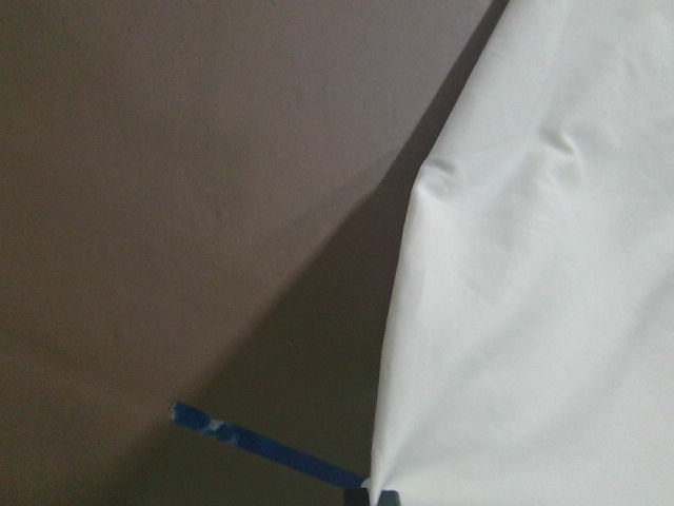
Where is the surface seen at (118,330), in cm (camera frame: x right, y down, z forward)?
(-10.3, 3.5, 23.0)

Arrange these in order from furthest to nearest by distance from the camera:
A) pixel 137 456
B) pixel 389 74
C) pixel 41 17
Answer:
pixel 389 74 > pixel 137 456 > pixel 41 17

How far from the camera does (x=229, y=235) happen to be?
0.801ft

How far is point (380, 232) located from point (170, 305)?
0.371 ft

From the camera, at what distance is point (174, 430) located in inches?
9.45

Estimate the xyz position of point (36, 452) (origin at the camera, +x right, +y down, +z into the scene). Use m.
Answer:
(-0.138, 0.090, 0.224)

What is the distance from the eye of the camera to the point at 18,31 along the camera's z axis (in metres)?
0.206

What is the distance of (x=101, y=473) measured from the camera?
0.762 feet

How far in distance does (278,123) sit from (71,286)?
0.125 m

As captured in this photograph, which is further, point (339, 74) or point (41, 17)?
point (339, 74)

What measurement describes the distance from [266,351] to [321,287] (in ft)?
0.142

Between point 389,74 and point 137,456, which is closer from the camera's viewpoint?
point 137,456

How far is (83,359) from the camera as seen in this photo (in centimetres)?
22.7

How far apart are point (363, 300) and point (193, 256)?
0.299 ft

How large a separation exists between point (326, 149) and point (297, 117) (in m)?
0.022

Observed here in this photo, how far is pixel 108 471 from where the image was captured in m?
0.233

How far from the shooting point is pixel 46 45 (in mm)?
210

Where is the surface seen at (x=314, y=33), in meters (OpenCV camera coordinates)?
(-0.012, -0.112, 0.247)

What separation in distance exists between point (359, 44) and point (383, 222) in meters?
0.093

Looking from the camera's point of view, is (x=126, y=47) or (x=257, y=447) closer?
(x=126, y=47)

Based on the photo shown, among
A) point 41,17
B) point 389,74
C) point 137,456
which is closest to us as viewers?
point 41,17

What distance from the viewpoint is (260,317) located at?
0.250m

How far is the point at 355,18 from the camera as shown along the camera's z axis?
25.2 centimetres
